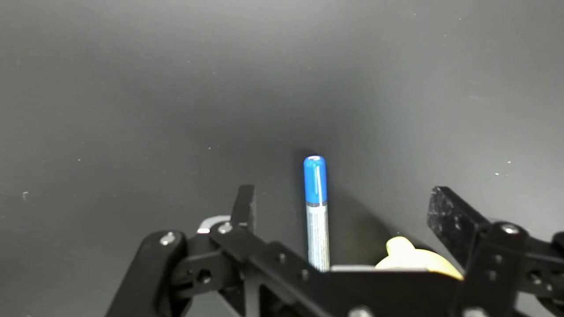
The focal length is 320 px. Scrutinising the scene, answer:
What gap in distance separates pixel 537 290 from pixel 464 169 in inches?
6.86

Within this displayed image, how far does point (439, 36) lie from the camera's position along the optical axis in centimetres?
24.2

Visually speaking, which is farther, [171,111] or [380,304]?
[171,111]

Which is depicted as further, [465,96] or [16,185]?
[16,185]

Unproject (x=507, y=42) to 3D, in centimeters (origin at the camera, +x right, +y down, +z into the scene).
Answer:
(16.8, -8.8, 24.3)

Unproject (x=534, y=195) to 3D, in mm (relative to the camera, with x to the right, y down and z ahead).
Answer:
(217, 31, 280)

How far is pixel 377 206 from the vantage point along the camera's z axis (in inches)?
11.18

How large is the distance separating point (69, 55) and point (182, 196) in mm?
139

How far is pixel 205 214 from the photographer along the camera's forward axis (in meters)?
0.29

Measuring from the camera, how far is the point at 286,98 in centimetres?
25.6

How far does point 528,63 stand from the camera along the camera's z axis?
247 millimetres

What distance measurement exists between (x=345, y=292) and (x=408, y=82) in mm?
215

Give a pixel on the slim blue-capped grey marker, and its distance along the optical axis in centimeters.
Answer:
[316,211], 27.0 centimeters

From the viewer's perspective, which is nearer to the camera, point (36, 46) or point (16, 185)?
point (36, 46)

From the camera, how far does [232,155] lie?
0.888ft

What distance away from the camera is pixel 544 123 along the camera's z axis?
0.857 ft

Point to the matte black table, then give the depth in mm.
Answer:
[132, 110], 259 mm

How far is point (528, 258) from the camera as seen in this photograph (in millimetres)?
111

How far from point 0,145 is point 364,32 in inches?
12.09
